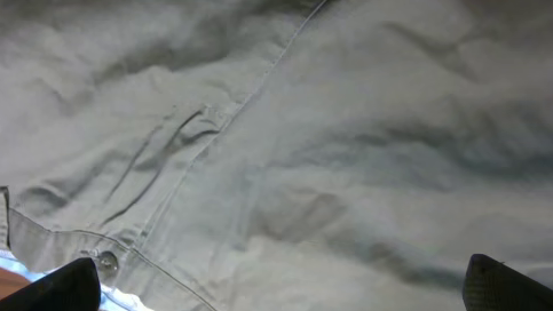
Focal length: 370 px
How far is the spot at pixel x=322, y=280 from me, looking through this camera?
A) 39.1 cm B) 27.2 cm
B
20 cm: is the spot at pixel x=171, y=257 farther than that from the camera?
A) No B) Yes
B
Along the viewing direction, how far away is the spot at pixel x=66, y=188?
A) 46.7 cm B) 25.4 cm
B
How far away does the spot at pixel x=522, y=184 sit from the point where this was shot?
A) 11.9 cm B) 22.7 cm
B
